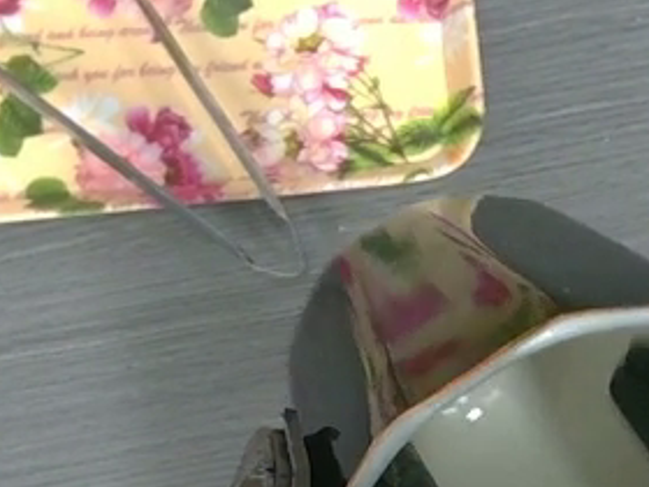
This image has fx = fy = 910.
* **the black cup at [545, 464] depth:** 0.177 m
* **line length the black cup at [545, 464] to pixel [624, 321]:** 0.075 m
* **range pixel [59, 15] to pixel [114, 177]:** 0.062 m
* **direct distance pixel [17, 75]–pixel [251, 328]:** 0.124 m
